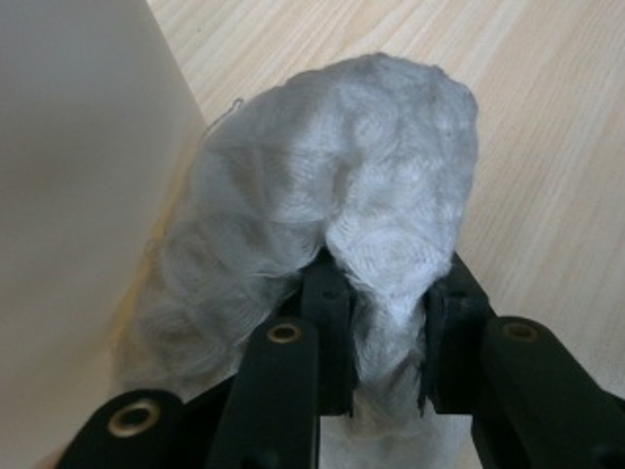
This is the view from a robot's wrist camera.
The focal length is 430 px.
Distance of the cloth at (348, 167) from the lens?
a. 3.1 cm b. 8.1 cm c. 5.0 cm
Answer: b
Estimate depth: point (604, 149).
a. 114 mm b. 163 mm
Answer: b
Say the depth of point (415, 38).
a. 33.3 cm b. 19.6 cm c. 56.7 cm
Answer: b
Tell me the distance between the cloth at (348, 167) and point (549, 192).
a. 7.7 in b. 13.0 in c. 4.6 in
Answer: c
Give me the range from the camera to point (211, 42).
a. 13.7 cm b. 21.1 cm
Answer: b
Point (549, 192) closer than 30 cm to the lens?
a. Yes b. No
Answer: a
